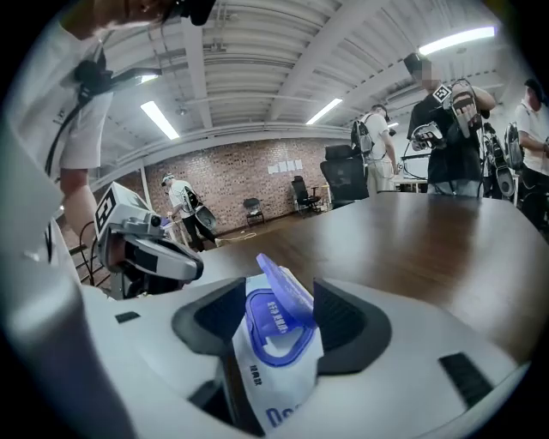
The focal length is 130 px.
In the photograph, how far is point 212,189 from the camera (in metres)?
3.110

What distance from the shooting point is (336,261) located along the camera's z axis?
0.232m

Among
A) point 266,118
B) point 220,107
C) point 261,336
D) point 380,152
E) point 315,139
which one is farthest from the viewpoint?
point 315,139

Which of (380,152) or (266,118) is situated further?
(266,118)

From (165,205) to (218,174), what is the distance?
1.607 m

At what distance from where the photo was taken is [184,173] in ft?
9.208

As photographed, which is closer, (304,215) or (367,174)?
(367,174)

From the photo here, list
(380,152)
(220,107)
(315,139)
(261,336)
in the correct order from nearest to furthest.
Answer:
(261,336), (380,152), (220,107), (315,139)

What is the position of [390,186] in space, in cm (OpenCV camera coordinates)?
(128.6, -33.6, 116.8)

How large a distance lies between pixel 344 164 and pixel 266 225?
2.570 m

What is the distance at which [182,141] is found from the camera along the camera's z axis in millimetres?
2518

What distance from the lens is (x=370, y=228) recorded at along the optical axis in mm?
321

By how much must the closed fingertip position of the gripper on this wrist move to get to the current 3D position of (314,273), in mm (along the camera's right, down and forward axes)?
(75, 51, 113)

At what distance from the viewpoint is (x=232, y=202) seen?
335.2 centimetres

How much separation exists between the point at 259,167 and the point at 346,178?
273.4 cm

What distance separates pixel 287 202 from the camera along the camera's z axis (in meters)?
3.890

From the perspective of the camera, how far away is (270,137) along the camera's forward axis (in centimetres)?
333.1

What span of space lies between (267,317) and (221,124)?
4075mm

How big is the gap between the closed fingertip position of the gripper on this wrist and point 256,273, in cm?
17.0

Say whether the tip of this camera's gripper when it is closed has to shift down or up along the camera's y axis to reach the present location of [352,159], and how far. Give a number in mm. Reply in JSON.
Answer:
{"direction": "up", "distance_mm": 673}

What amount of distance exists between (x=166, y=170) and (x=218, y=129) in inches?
66.00

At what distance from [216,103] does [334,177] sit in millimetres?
2783

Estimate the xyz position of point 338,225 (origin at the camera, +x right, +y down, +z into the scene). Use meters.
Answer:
(0.201, 0.032, 0.399)

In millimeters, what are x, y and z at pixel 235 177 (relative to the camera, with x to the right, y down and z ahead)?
(-1100, -1018, 3279)

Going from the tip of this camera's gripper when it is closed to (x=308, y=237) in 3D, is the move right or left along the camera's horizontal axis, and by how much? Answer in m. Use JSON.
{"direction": "right", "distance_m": 0.099}

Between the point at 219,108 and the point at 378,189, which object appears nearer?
the point at 378,189

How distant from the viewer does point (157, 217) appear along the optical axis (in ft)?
0.539
